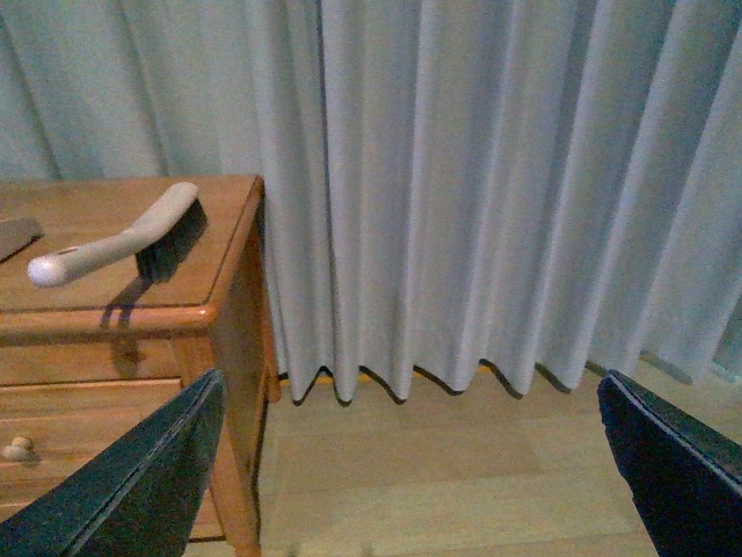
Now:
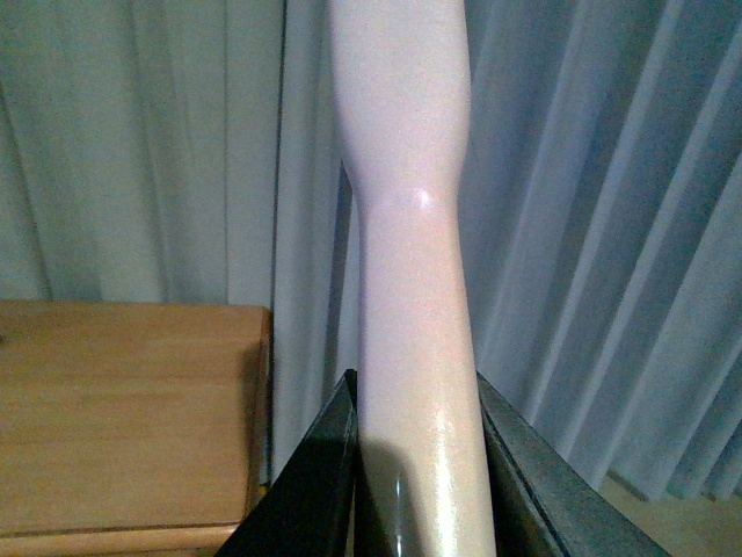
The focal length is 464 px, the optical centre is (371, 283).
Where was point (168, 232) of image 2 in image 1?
[154, 98]
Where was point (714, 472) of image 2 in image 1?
out of view
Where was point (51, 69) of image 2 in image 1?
out of view
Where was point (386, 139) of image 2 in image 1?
out of view
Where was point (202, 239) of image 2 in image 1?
[188, 104]
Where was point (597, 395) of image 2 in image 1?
[623, 260]
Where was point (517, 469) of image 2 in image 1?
on the gripper
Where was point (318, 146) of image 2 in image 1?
out of view
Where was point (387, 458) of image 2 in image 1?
moved
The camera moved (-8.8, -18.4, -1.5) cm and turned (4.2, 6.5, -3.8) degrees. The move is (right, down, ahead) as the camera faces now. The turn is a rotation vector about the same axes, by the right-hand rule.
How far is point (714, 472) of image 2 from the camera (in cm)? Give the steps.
In image 1: out of view, so can't triangulate
Depth by eye ≈ 112.2 cm
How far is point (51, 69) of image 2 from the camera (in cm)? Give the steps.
In image 1: out of view, so can't triangulate
Depth by eye ≈ 58.4 cm
